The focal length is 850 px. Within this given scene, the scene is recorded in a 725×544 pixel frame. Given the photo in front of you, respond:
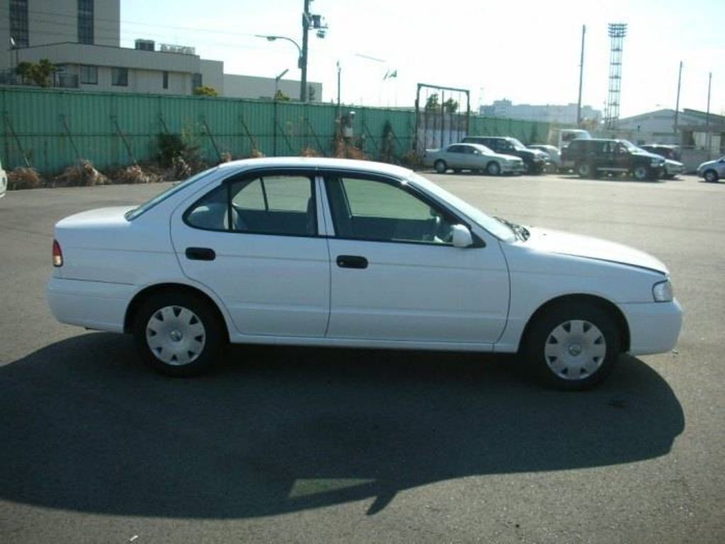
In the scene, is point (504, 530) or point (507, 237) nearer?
point (504, 530)

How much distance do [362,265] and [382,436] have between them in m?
1.32

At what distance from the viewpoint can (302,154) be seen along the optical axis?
3544cm

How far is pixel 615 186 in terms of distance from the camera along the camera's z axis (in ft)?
108

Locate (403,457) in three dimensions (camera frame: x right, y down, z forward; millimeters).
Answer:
(235, 1070, 4938)

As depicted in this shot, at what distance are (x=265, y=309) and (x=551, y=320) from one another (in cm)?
205

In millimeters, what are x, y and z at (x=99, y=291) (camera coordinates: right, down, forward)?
(-1913, 142, 6215)

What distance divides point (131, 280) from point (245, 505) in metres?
2.43

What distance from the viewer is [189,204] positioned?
625 cm

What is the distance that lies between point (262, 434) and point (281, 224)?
1701 millimetres

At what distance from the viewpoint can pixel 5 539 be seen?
3.90m

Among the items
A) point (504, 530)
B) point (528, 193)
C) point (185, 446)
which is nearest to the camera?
point (504, 530)

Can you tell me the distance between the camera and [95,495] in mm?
4359

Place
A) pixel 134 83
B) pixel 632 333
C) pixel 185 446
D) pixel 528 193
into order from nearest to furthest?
pixel 185 446
pixel 632 333
pixel 528 193
pixel 134 83

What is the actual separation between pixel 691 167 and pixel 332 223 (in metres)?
48.5

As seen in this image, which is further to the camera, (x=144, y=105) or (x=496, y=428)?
(x=144, y=105)

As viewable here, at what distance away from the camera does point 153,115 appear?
29.7 metres

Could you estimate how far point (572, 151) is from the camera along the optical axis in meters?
40.6

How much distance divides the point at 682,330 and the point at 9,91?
72.8 ft

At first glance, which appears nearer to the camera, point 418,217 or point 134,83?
point 418,217

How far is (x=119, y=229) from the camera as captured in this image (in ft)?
20.5

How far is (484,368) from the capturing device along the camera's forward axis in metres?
6.83

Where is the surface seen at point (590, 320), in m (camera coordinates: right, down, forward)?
(1.63, 0.35, 6.12)
